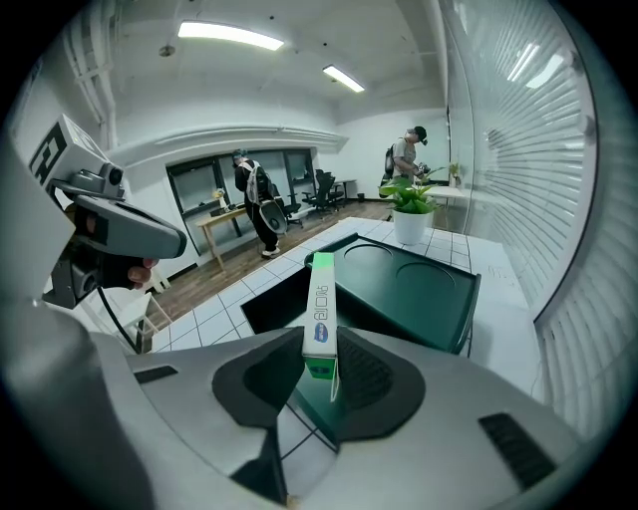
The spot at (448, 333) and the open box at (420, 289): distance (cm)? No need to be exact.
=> about 7 cm
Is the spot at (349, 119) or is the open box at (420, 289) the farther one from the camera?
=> the spot at (349, 119)
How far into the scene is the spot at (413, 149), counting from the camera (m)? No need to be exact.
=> about 1.58 m
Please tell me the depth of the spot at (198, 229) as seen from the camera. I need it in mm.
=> about 2387 mm
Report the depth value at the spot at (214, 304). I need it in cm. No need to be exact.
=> about 29 cm
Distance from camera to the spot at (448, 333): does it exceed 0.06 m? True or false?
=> true
